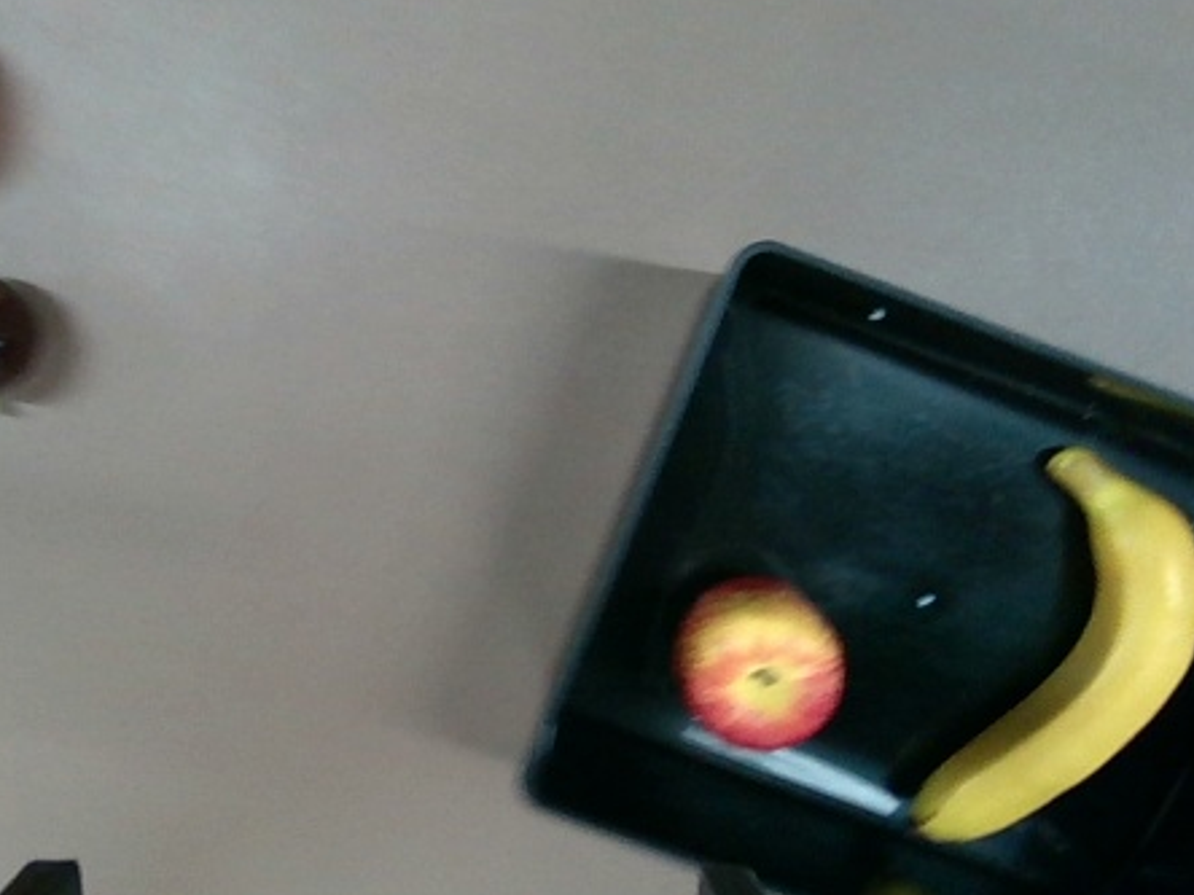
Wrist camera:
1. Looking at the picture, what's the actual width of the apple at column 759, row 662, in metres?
0.070 m
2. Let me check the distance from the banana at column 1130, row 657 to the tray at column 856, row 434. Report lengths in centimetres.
15.1 cm
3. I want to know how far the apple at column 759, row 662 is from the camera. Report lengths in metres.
0.442 m
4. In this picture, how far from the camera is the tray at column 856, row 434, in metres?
0.481 m
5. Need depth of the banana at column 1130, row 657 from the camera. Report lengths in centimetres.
45.1 cm
